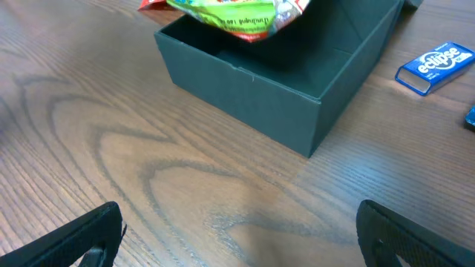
Is the blue Eclipse mint tin located at (442, 64) right of the gripper or left of it? Tell me briefly. Right, as far as I can tell.
Ignoring left-right and up-down, how far ahead of the fingers along the tool axis is the blue Eclipse mint tin located at (442, 64) (cm)? Tell me briefly. 20.1 cm ahead.
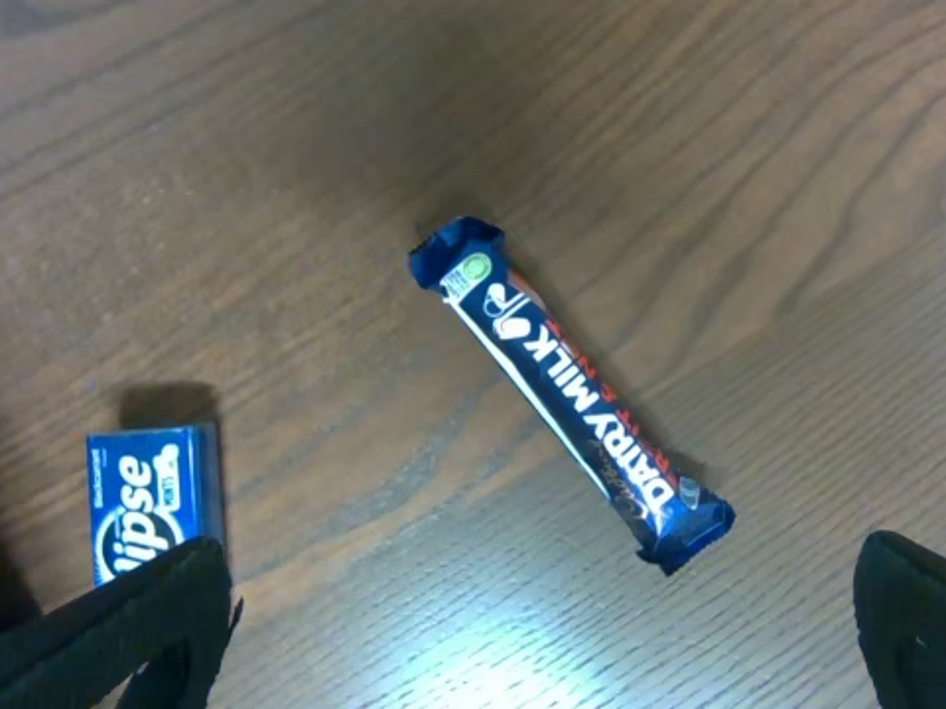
Is the blue Eclipse gum box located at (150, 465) right of the gripper or left of it? Tell me briefly. Left, as far as I can tell.
Ignoring left-right and up-down, how far ahead of the fingers along the tool axis is the blue Eclipse gum box (cm)? Tell me briefly. 11.3 cm ahead.
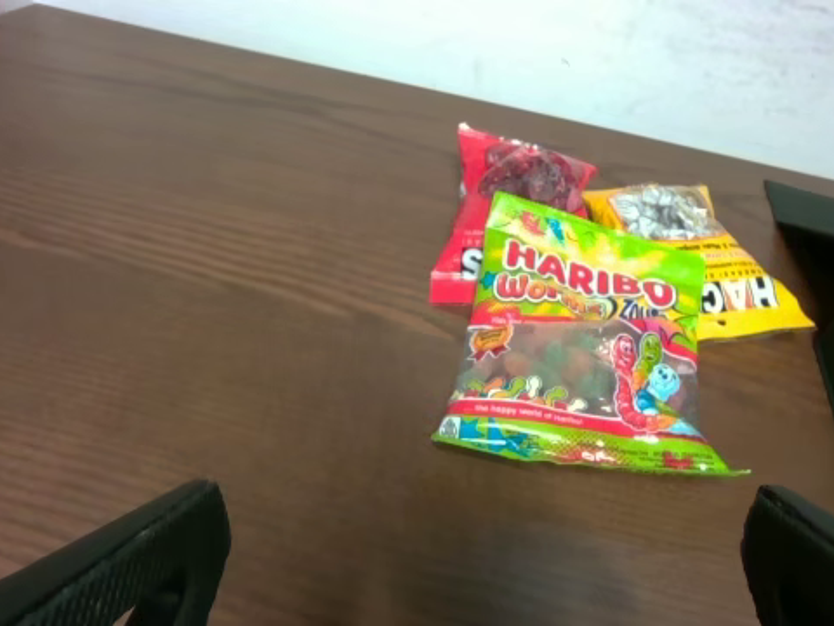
Is the Haribo packet located at (575, 388) right of the gripper or left of it? Tell me briefly. Right, as far as I can tell.
Ignoring left-right and up-down, how far ahead of the fingers along the tool axis is the Haribo packet located at (575, 388) (cm)? Tell me briefly. 16.8 cm ahead.
